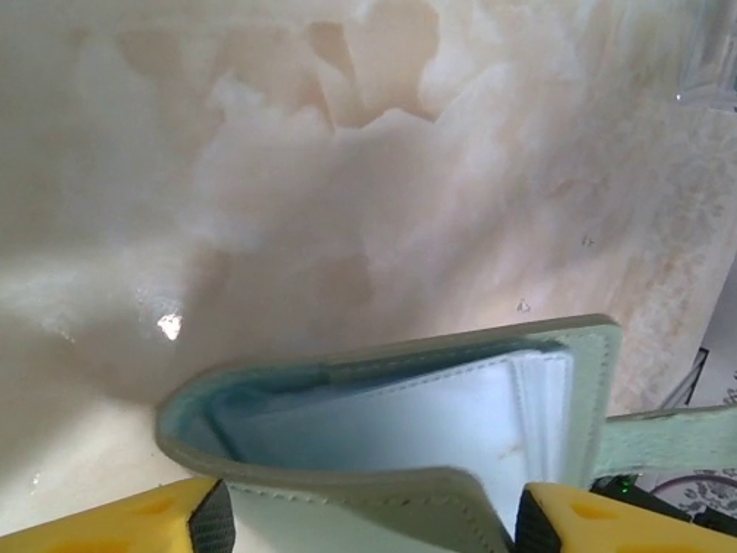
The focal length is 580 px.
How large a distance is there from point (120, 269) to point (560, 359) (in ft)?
0.28

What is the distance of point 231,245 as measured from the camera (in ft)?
0.36

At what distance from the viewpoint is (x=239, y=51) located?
9.8cm

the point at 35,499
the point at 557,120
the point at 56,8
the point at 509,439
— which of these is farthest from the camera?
the point at 557,120

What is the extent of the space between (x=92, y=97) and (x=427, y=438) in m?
0.09

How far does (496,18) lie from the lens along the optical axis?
0.15 m

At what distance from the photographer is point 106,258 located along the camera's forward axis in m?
0.09

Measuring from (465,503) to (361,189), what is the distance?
73mm

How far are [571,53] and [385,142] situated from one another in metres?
0.09

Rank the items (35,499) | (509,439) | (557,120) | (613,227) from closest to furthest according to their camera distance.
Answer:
(35,499) → (509,439) → (557,120) → (613,227)

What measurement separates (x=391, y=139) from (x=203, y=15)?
54 millimetres

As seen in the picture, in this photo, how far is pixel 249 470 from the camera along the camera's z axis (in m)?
0.09

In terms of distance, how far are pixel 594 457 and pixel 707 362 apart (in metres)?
0.66

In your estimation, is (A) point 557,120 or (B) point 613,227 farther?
(B) point 613,227

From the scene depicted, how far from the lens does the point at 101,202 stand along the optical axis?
0.09m

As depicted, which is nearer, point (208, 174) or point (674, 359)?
point (208, 174)

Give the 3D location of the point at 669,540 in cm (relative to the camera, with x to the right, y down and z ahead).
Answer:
(3.7, 3.2, 6.9)

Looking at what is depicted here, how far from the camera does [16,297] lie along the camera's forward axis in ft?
0.27

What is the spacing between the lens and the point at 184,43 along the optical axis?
0.297ft

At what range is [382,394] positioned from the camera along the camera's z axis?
111 millimetres

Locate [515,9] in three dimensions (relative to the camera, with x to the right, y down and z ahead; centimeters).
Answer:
(3.9, -7.0, 15.4)

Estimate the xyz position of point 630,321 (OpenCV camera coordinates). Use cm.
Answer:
(16.4, 2.8, 35.8)

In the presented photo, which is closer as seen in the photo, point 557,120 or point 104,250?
point 104,250
